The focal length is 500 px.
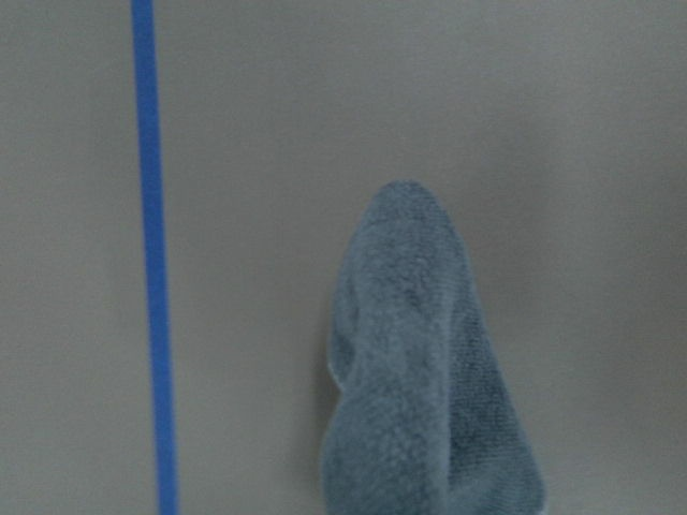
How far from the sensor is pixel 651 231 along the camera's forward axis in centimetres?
20.4

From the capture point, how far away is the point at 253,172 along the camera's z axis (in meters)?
0.216

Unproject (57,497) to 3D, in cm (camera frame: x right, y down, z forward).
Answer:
(-13.7, 11.5, 23.5)

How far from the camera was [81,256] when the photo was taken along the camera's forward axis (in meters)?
0.225

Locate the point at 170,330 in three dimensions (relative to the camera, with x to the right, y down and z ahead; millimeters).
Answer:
(-79, 34, 225)

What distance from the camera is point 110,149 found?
22.0 centimetres

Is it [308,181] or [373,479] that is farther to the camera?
[308,181]

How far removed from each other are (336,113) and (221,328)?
0.107 m

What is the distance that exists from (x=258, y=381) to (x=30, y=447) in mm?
116

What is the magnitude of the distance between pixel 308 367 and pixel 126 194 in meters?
0.112

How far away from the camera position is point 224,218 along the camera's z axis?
21.8 cm

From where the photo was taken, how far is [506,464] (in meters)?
0.186

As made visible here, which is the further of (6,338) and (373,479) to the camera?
(6,338)

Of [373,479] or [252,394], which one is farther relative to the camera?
[252,394]

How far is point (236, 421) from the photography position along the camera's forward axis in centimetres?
22.5

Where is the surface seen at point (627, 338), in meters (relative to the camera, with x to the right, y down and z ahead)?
(0.118, 0.035, 0.208)

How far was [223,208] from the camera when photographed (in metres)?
0.218

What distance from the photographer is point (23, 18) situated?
8.64 inches

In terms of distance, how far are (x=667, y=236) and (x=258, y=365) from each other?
18.2 centimetres

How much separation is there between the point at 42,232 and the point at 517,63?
22.1 centimetres

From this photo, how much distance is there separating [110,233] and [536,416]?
20.4 cm

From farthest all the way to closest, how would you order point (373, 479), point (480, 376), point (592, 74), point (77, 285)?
point (77, 285) > point (592, 74) > point (480, 376) > point (373, 479)

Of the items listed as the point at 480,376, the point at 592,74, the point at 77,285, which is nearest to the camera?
the point at 480,376
